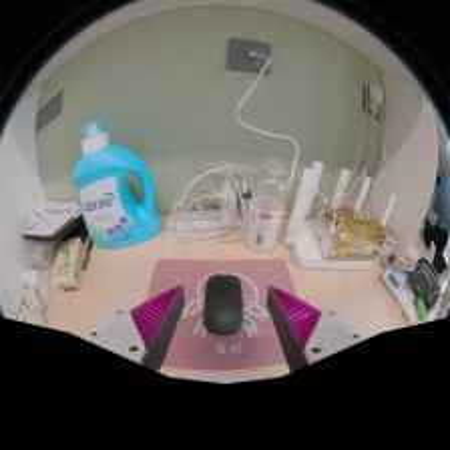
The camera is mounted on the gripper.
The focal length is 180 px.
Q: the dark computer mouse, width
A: 51 millimetres
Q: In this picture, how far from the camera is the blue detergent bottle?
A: 301 millimetres
